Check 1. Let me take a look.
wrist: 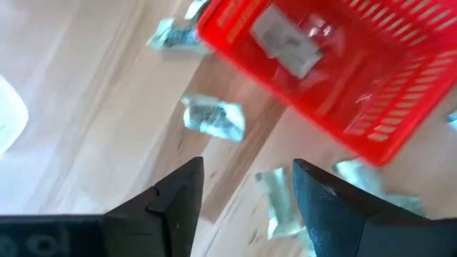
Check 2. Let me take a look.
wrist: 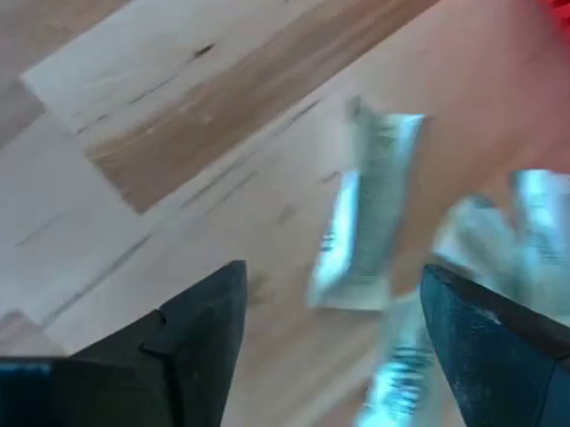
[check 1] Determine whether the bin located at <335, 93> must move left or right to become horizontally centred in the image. left
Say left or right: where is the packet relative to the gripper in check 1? right
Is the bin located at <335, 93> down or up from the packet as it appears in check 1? down
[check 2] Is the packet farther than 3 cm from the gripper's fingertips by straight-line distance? No
